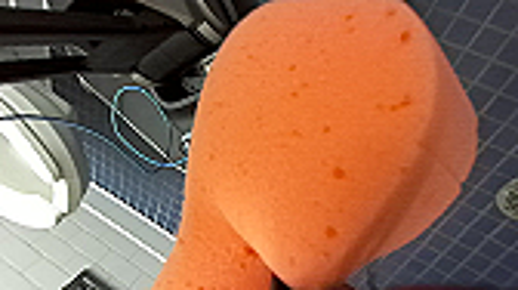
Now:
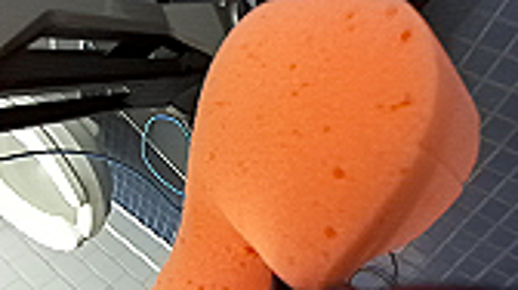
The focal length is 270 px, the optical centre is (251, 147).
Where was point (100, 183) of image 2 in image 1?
[72, 156]
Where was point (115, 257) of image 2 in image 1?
[97, 235]
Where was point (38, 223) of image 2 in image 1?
[12, 202]
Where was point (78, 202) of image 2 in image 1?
[51, 177]
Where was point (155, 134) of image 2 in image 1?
[124, 105]
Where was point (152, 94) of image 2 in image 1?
[112, 57]
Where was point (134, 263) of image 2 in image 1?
[118, 241]
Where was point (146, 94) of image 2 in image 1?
[105, 56]
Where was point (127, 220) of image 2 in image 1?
[108, 200]
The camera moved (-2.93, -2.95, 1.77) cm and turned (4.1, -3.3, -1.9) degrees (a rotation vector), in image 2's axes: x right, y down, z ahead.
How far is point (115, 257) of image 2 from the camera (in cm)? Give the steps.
Match in image 1: (97, 235)
Lens distortion: small
With the camera's turn undone = (97, 235) rotated by (-4.1, 3.3, 1.9) degrees = (110, 249)
Parallax in y = 249 - 257 = -8 px, too small to triangulate
Depth by eye ≈ 120.1 cm
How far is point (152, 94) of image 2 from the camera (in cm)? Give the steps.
Match in image 1: (112, 57)
Lens distortion: small
With the camera's turn undone = (112, 57) rotated by (-4.1, 3.3, 1.9) degrees = (136, 76)
Parallax in y = 76 - 94 = -18 px
Pixels from centre = 76 - 147 = -71 px
Depth = (focal length * move down - pixels from centre * move ahead) / parallax = (270 * (-2.95) - (-71) * 1.77) / (-18) = (-796.5 - (-125.67)) / (-18) = -670.83 / (-18) = 37.3 cm
